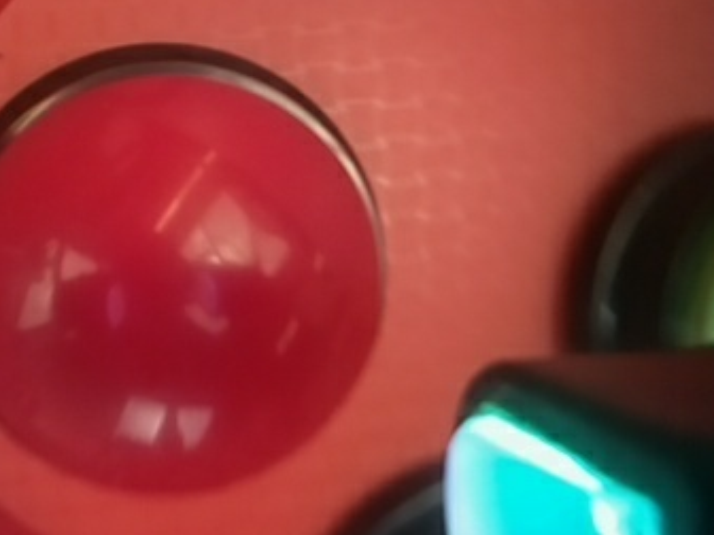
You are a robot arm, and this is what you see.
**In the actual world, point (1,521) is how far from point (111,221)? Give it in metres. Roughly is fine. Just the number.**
0.07

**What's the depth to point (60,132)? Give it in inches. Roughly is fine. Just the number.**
4

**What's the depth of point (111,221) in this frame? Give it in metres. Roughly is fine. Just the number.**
0.11

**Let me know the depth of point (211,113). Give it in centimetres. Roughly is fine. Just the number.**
11

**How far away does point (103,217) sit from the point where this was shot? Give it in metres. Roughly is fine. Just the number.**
0.11

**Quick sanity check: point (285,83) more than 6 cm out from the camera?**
Yes.

